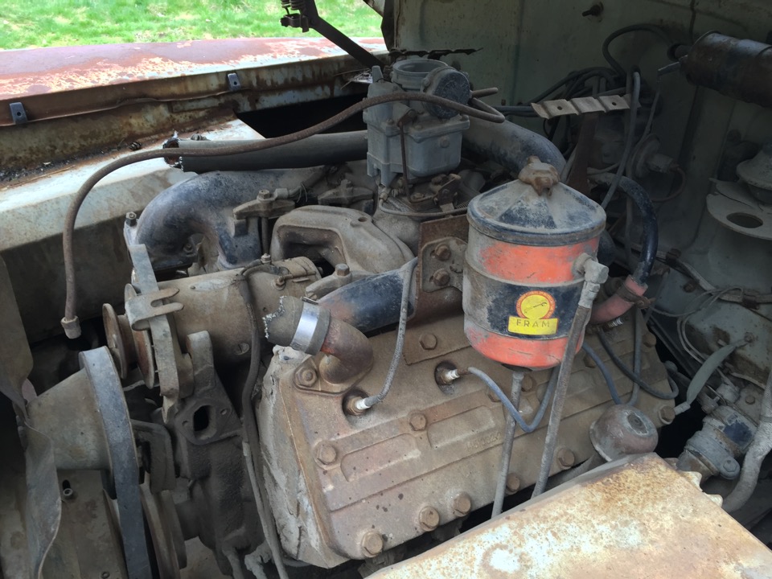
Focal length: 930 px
**need width of the oil filter housing
No need to be exact.**
126 mm

**What depth does the camera see the engine block at? No need to be exact.**
1107 mm

**Looking at the picture, what's the actual width of the metal tube near 508,442? No need to be exact.**
11 mm

**please estimate depth for the oil filter housing
No need to be exact.**
978 mm

